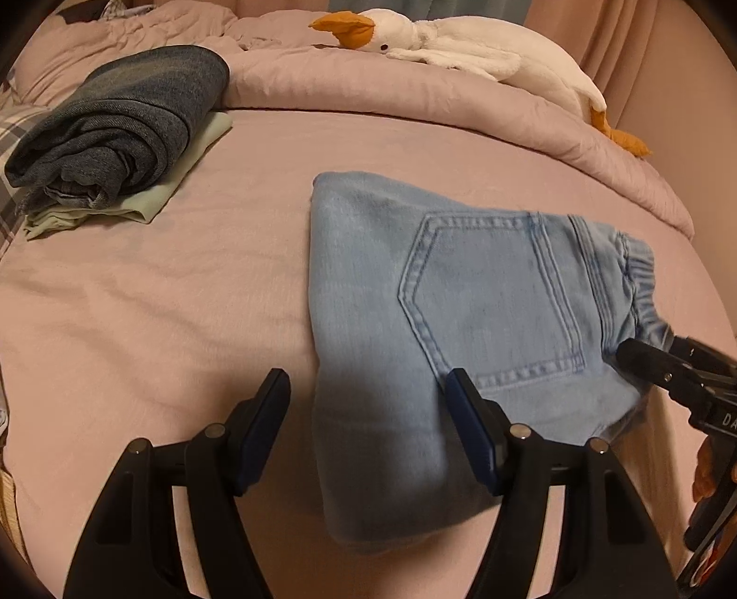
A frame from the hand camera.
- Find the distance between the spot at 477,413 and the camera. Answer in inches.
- Around 3.3 in.
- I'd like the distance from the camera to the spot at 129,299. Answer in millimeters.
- Around 134 mm.
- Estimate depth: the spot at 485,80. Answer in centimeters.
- Around 32.8 cm.
